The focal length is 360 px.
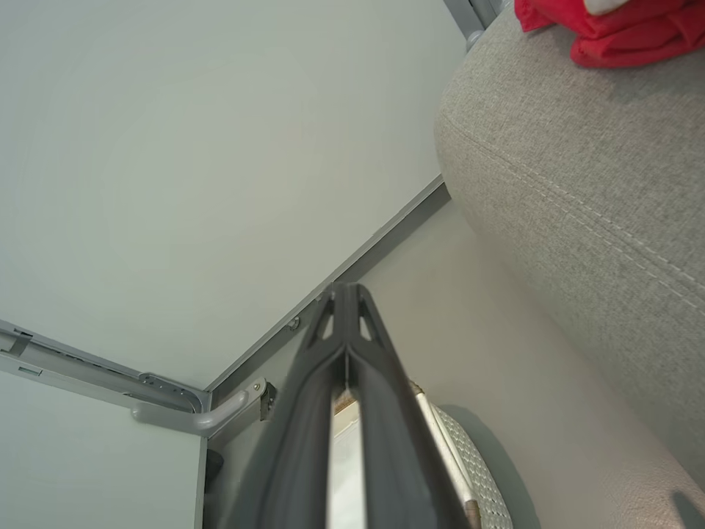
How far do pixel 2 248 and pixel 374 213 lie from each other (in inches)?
26.22

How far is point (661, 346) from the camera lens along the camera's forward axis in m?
0.17

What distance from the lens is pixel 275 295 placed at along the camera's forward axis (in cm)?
77.7

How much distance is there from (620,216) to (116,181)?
649 millimetres

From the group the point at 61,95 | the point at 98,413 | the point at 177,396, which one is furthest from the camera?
the point at 177,396

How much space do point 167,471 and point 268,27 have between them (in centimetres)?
80.4

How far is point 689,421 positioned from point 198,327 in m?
0.79

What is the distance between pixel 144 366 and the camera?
0.81m

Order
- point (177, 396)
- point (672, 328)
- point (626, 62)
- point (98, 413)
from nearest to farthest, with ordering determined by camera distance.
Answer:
point (672, 328) < point (626, 62) < point (98, 413) < point (177, 396)

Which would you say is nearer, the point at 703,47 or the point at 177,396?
the point at 703,47

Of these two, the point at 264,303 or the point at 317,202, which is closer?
the point at 317,202

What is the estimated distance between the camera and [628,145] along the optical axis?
0.18 metres

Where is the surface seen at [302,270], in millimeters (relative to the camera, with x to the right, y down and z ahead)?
(-106, 14, 757)

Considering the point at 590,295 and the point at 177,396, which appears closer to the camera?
the point at 590,295

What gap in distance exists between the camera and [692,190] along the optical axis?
0.15 m

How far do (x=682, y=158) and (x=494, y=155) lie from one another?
123 mm

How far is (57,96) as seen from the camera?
18.47 inches

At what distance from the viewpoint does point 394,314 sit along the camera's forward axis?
0.71 meters

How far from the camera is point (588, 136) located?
0.20 m

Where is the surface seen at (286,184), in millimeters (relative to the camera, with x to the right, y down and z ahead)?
(-119, -144, 637)

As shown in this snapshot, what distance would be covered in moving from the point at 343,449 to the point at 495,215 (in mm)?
406

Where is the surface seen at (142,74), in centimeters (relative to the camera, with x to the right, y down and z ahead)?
(-29.9, -27.1, 48.6)

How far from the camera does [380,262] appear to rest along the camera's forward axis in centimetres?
81.6
